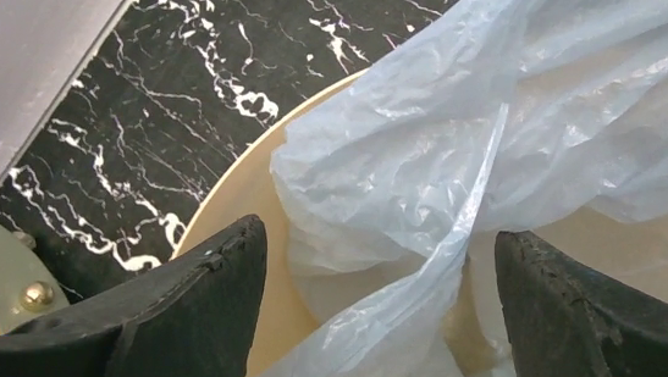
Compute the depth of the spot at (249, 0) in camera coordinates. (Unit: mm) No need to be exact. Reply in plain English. 488 mm from the camera.
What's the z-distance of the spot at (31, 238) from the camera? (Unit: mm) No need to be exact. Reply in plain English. 507 mm, roughly.
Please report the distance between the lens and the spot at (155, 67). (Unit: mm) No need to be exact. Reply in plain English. 507 mm, roughly.
